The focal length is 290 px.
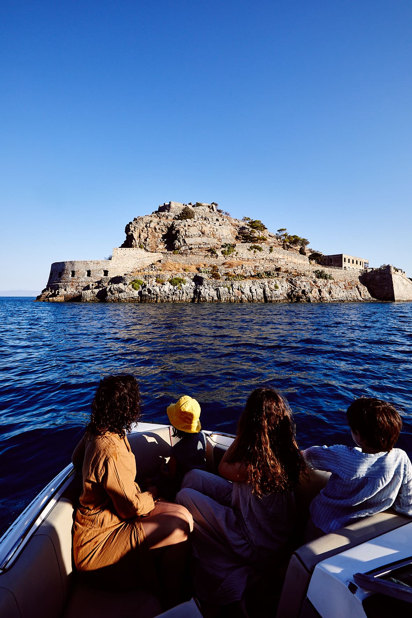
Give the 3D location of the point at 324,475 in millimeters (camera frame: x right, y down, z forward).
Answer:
(1026, 1448, 2557)

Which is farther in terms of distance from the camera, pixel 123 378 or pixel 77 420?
pixel 77 420

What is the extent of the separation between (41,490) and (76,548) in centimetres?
236

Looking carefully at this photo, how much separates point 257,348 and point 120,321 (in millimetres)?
11339

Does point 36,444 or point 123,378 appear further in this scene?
point 36,444

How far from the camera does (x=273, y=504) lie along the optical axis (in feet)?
6.96

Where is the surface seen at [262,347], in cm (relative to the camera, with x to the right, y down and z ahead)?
(230, 159, 1202)

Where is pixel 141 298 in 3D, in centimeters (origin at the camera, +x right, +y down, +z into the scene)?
(-828, -138, 3806)

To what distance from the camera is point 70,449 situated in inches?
190

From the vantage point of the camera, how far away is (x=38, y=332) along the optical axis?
16828mm

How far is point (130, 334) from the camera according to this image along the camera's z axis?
15125 millimetres

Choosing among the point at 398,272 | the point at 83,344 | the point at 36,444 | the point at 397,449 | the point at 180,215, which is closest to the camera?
the point at 397,449

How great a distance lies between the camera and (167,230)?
205 feet

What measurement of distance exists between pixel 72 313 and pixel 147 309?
6609mm

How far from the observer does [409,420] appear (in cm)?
561

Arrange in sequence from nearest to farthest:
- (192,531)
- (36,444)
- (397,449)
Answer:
(397,449)
(192,531)
(36,444)

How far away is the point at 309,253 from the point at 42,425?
234 ft

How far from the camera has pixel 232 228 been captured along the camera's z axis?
70375mm

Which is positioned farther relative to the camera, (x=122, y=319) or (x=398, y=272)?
(x=398, y=272)

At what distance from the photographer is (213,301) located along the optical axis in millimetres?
37938

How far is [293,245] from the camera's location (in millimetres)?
72812

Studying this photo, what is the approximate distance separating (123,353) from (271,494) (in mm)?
9756

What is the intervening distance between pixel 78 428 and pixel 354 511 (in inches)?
196
